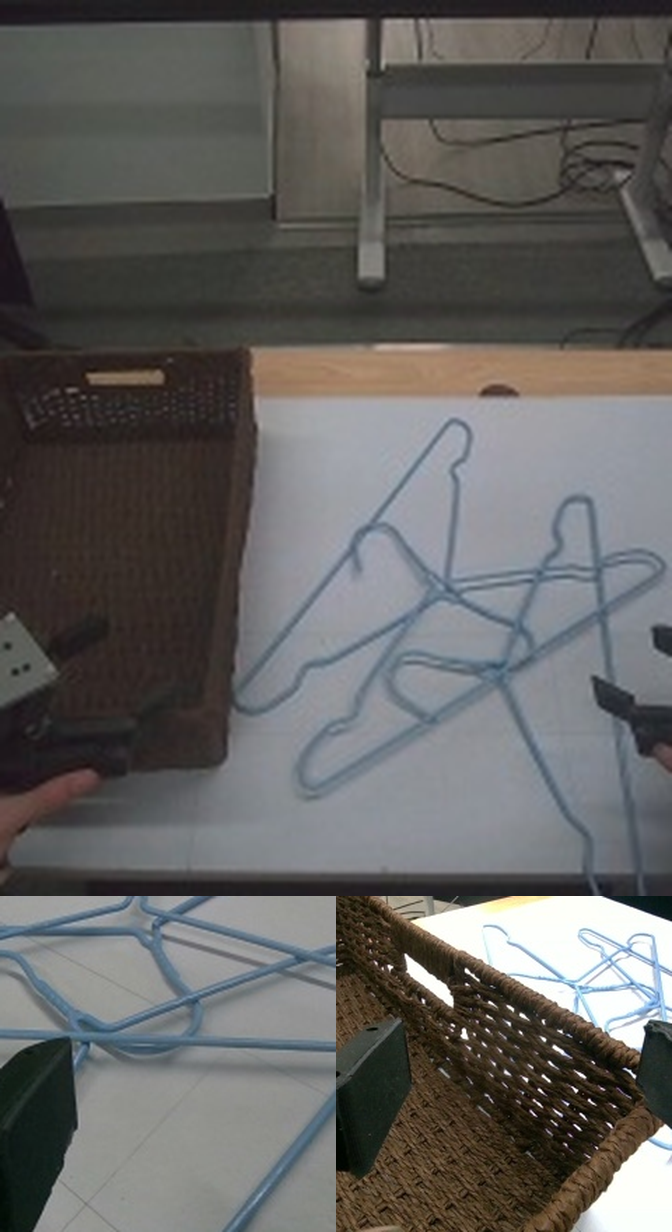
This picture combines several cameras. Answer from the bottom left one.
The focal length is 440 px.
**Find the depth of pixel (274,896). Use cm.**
27.0 centimeters

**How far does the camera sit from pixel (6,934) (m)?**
0.268 meters

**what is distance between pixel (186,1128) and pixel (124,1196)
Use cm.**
3.5 centimeters

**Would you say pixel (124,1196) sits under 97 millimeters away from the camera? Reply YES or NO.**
NO

